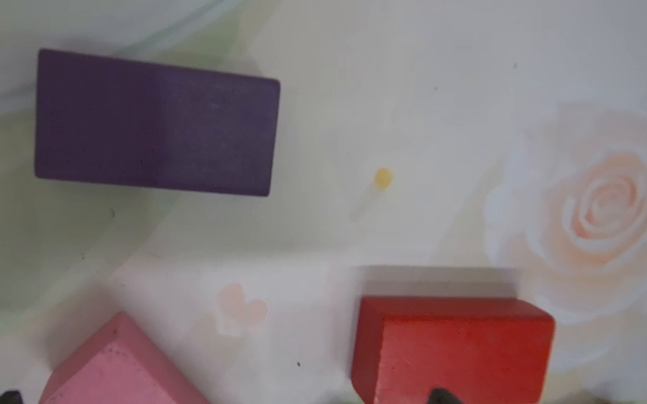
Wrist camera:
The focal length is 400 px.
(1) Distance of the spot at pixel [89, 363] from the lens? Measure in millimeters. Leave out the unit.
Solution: 98
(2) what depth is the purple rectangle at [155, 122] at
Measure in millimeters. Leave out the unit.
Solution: 95
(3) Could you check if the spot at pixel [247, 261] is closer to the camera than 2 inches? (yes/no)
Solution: no
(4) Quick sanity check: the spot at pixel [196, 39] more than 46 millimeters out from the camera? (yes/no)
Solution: yes
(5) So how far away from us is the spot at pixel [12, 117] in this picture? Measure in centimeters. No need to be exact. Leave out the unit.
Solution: 9
